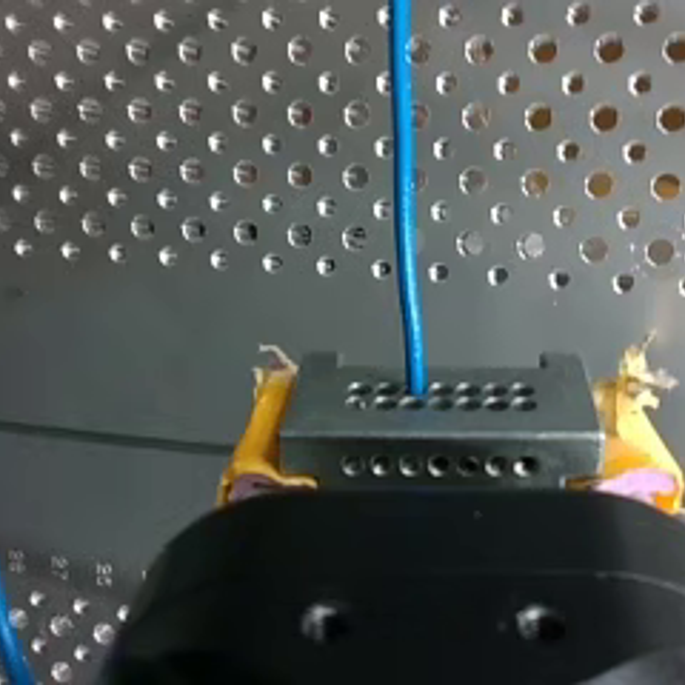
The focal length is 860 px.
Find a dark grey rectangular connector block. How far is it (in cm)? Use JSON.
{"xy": [500, 426], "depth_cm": 11.1}
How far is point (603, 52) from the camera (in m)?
0.264
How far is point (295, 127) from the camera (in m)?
0.291
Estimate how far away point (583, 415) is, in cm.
11.3
